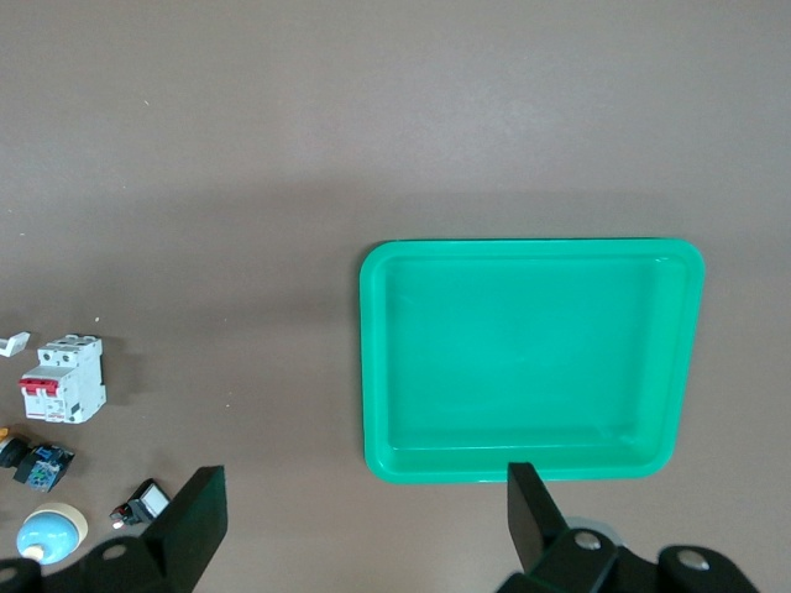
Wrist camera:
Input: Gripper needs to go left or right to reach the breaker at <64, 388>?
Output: left
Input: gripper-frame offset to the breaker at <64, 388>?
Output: left by 11.6 inches, down by 2.2 inches, forward by 10.8 inches
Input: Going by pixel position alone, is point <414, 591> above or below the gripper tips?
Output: below
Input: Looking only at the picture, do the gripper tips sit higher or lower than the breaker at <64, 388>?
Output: lower
